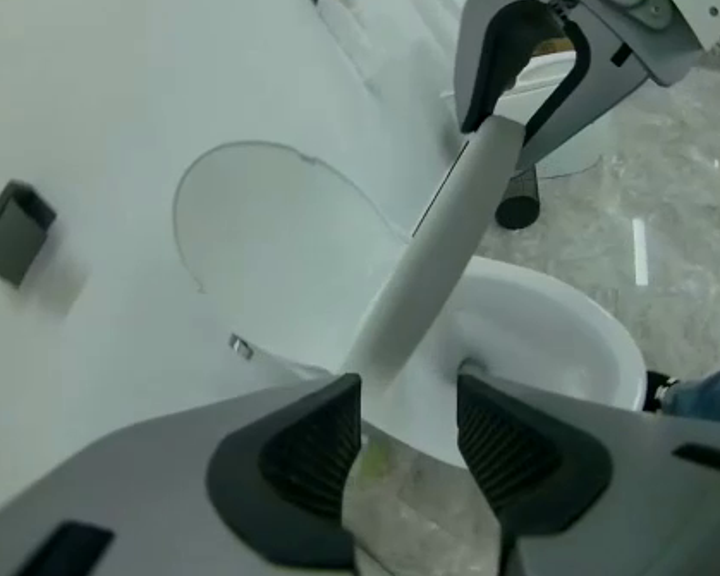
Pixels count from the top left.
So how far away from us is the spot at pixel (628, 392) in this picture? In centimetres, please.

around 21.4 centimetres

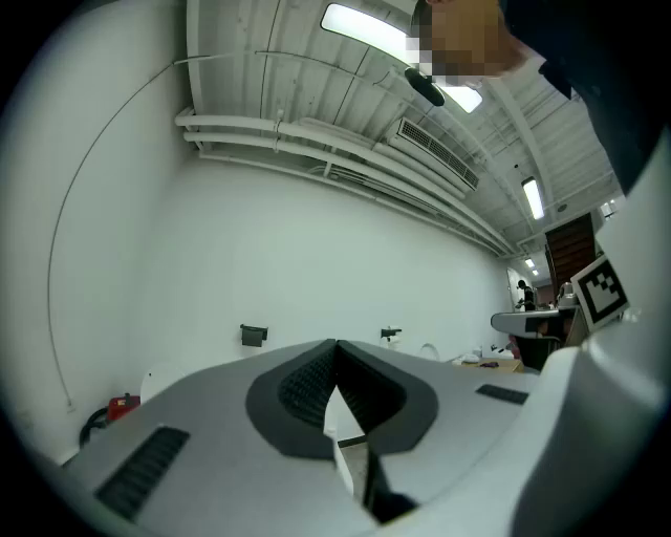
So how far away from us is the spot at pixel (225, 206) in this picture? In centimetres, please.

around 116.7 centimetres

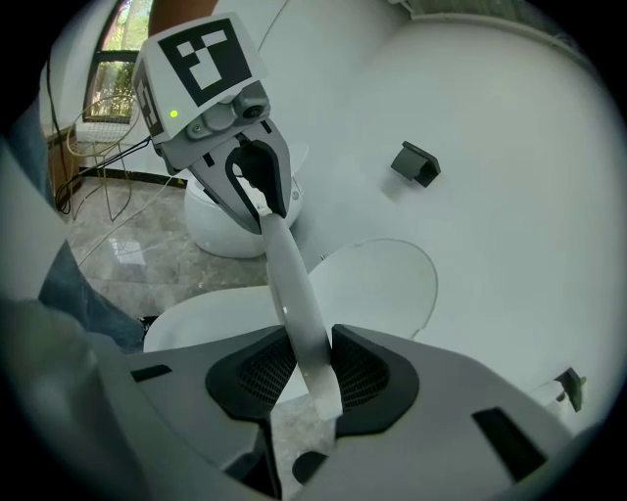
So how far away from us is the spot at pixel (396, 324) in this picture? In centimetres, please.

around 32.1 centimetres

